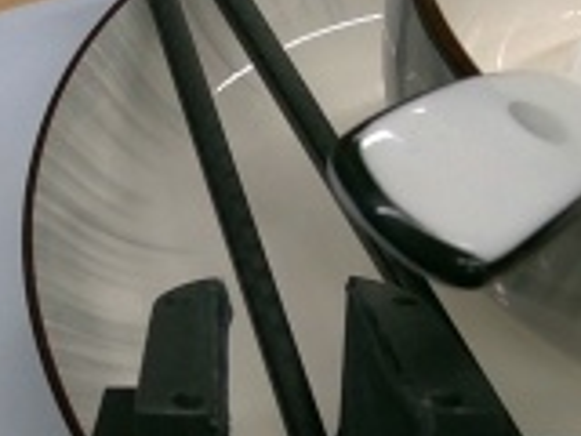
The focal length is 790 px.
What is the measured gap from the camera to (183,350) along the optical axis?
83 mm

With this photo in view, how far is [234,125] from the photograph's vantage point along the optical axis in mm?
169

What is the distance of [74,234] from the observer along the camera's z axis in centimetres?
13.5

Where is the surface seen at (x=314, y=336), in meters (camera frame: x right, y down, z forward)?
(0.004, 0.021, 0.140)

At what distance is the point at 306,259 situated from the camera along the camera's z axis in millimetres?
155

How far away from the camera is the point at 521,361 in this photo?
145mm

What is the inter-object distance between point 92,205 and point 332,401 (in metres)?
0.056

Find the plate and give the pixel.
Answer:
(114,208)

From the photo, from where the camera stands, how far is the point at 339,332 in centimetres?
14.2

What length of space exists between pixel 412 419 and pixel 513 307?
3.5 cm

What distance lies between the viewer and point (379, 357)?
8.6 centimetres

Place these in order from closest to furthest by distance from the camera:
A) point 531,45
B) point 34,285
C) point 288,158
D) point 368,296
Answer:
point 368,296 < point 34,285 < point 531,45 < point 288,158

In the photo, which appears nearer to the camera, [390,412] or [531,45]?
[390,412]

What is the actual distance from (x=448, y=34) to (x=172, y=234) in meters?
0.074

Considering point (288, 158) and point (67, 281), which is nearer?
point (67, 281)

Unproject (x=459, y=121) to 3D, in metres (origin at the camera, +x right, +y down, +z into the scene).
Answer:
(0.014, -0.008, 0.071)

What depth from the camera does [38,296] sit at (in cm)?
11.9
